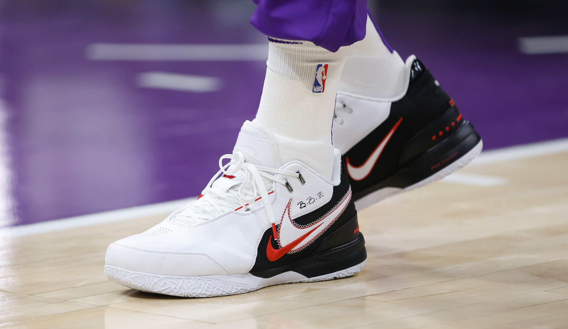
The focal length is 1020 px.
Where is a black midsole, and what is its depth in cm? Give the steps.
Position in the image: (429, 161)
Edges: (354, 199), (477, 133)
Size in pixels = √((477 - 354)² + (199 - 133)²) = 140 px
True size ≈ 19.3 cm
Distance from the camera = focal length · true size / size in pixels = 1020 · 19.3 / 140 = 140.6 cm
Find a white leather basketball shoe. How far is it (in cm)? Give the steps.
Position in the image: (247, 230)
Edges: (104, 269), (352, 200)
Size in pixels = √((352 - 104)² + (269 - 200)²) = 257 px
True size ≈ 30.1 cm
Distance from the camera = focal length · true size / size in pixels = 1020 · 30.1 / 257 = 119.5 cm
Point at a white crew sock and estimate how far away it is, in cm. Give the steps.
Position in the image: (301, 102)
Edges: (297, 41), (306, 164)
Size in pixels = √((306 - 297)² + (164 - 41)²) = 123 px
True size ≈ 14.6 cm
Distance from the camera = focal length · true size / size in pixels = 1020 · 14.6 / 123 = 121.1 cm
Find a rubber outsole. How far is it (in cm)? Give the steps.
Position in the image: (213, 282)
Edges: (111, 280), (363, 266)
Size in pixels = √((363 - 111)² + (280 - 266)²) = 252 px
True size ≈ 28.7 cm
Distance from the camera = focal length · true size / size in pixels = 1020 · 28.7 / 252 = 116.2 cm
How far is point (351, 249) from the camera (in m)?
1.257
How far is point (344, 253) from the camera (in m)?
1.248
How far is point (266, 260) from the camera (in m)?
1.191
